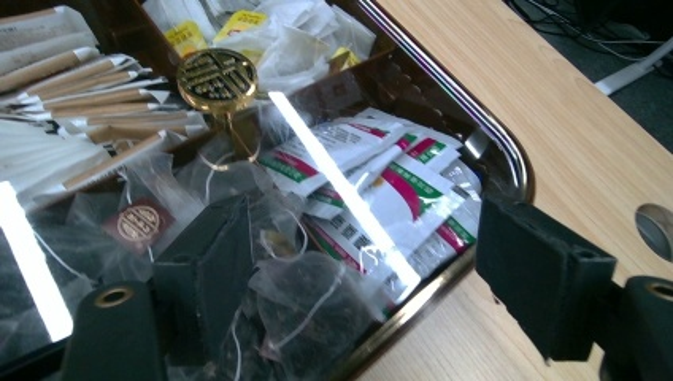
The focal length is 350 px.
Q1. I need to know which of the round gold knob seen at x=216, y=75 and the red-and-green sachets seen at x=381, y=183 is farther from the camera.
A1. the red-and-green sachets

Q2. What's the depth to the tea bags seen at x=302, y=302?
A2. 14.1 cm

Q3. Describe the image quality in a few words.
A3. Slightly blurry, with bright glare streaks

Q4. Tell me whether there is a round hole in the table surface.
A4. Yes, there is a round hole in the wooden surface at the right.

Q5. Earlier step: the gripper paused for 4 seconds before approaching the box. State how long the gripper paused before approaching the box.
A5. 4 seconds

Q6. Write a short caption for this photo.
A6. A robot gripper hovers over a divided box of packets and tea bags on a wooden desk.

